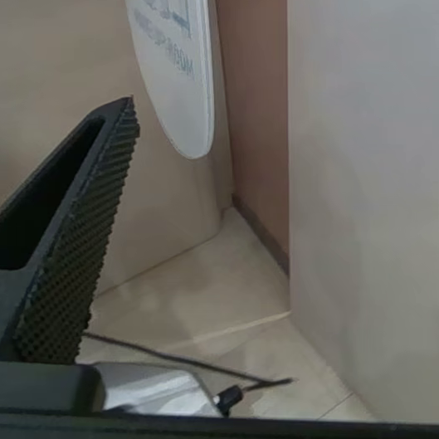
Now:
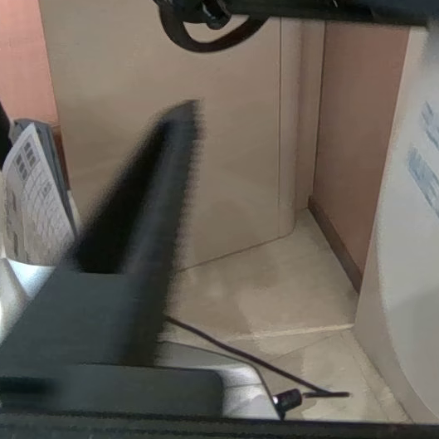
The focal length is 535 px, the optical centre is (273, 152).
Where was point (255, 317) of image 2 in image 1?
[192, 322]
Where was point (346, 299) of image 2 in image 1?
[280, 287]
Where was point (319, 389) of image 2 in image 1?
[262, 380]
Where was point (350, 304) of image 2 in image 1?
[284, 290]
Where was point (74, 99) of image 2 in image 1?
out of view
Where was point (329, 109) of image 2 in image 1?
[235, 105]
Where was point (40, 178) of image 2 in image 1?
out of view
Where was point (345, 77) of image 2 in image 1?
[245, 71]
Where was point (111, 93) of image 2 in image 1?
[3, 119]
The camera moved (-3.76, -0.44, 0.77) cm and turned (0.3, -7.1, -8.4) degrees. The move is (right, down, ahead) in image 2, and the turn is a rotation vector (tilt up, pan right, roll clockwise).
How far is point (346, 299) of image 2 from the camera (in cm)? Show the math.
In image 1: (280, 287)
Lens distortion: small
Corrected for the turn = (280, 287) rotated by (-0.3, 7.1, 8.4) degrees = (326, 295)
Shift in x = 326 - 346 = -20 px
Pixels from centre = 326 - 273 = 53 px
Depth = (focal length * move right - pixels from centre * move ahead) / shift = (535 * (-3.76) - 53 * 0.77) / (-20) = (-2011.6 - 40.81) / (-20) = -2052.41 / (-20) = 102.6 cm
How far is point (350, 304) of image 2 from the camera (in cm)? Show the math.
In image 1: (284, 290)
Lens distortion: small
Corrected for the turn = (284, 290) rotated by (-0.3, 7.1, 8.4) degrees = (330, 299)
Shift in x = 330 - 350 = -20 px
Pixels from centre = 330 - 273 = 57 px
Depth = (focal length * move right - pixels from centre * move ahead) / shift = (535 * (-3.76) - 57 * 0.77) / (-20) = (-2011.6 - 43.89) / (-20) = -2055.49 / (-20) = 102.8 cm
